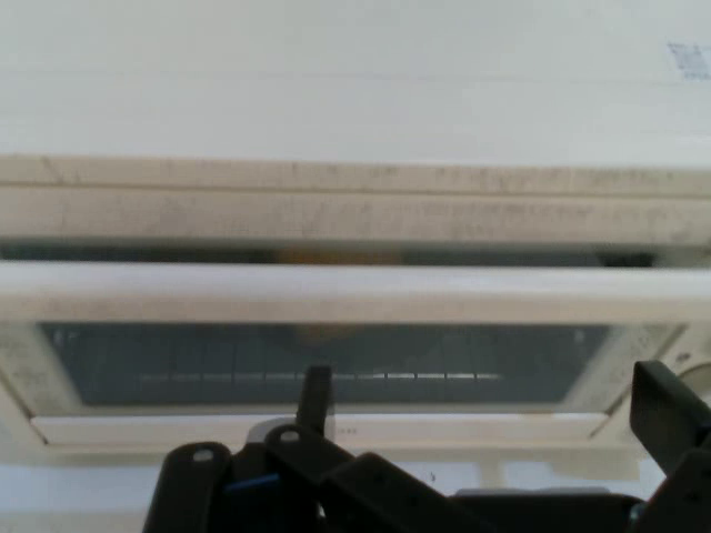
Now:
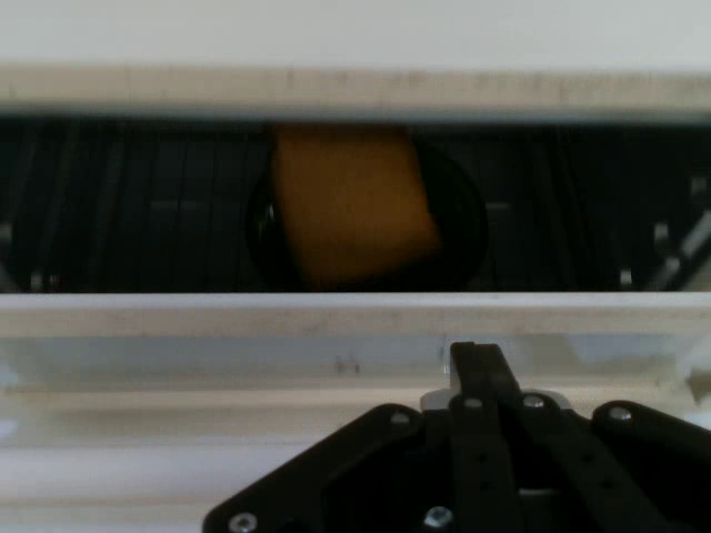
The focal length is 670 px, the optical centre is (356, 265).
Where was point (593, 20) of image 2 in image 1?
[526, 126]
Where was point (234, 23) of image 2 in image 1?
[252, 127]
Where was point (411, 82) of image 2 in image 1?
[387, 173]
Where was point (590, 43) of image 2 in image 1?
[523, 144]
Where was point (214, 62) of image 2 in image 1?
[237, 157]
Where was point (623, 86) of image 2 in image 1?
[549, 176]
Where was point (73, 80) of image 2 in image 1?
[127, 170]
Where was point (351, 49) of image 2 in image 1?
[341, 148]
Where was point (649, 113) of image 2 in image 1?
[571, 197]
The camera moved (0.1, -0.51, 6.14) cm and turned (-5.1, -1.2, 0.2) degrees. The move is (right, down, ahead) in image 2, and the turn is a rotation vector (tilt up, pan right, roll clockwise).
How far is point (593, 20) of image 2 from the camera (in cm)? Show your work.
Same point in image 1: (526, 126)
Lens distortion: small
With the camera's turn undone = (526, 126) rotated by (5.1, 1.2, -0.2) degrees = (545, 61)
Parallax in x = 545 - 593 = -48 px
Pixels from centre = 545 - 356 = 189 px
Depth = (focal length · move right - pixels from centre · move ahead) / parallax = (670 · 0.1 - 189 · 6.14) / (-48) = (67 - 1160.46) / (-48) = -1093.46 / (-48) = 22.8 cm
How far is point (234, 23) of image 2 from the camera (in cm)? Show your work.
Same point in image 1: (252, 127)
Lens distortion: small
With the camera's turn undone = (252, 127) rotated by (5.1, 1.2, -0.2) degrees = (264, 64)
Parallax in y = 64 - 23 = 41 px
Pixels from centre = 64 - 265 = -201 px
Depth = (focal length · move down - pixels from centre · move ahead) / parallax = (670 · (-0.51) - (-201) · 6.14) / 41 = (-341.7 - (-1234.14)) / 41 = 892.44 / 41 = 21.8 cm
